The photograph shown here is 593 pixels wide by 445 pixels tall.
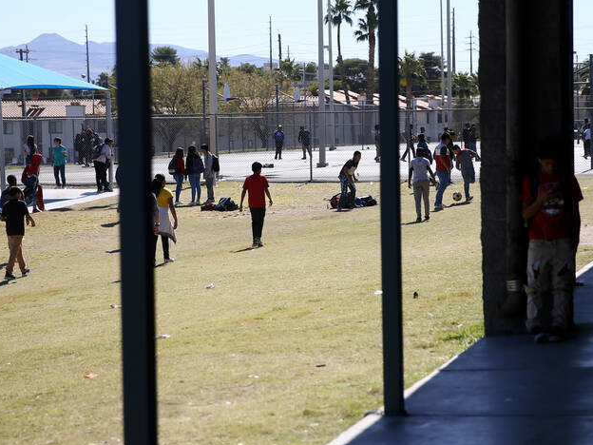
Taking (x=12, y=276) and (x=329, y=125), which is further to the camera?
(x=329, y=125)

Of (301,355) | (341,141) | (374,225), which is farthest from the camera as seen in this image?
(341,141)

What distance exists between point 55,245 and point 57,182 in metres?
14.3

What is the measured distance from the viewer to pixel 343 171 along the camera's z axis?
2901 cm

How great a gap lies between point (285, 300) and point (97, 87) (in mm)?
24647

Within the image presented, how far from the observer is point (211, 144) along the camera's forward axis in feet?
124

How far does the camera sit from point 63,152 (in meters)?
38.0

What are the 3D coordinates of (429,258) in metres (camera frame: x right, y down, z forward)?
(2.20, 0.59, 18.90)

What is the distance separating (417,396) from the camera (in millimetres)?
7992

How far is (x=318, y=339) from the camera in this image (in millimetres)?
12057

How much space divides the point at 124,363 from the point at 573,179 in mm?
6564

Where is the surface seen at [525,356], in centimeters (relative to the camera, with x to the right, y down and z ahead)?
(185, 108, 923)

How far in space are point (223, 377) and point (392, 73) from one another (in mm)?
4304

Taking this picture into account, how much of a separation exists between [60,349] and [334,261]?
7036 mm

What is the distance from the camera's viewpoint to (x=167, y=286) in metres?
17.5

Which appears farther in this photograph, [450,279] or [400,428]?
[450,279]

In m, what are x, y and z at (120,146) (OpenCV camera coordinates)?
(-0.62, -0.27, 4.05)

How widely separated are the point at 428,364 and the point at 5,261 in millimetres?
14022

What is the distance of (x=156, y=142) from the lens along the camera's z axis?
58.5 metres

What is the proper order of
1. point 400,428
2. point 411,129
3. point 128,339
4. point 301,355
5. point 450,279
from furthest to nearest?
point 411,129, point 450,279, point 301,355, point 400,428, point 128,339

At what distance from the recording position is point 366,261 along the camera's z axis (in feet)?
61.7

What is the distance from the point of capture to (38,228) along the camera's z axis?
27474 millimetres

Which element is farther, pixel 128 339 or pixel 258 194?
pixel 258 194
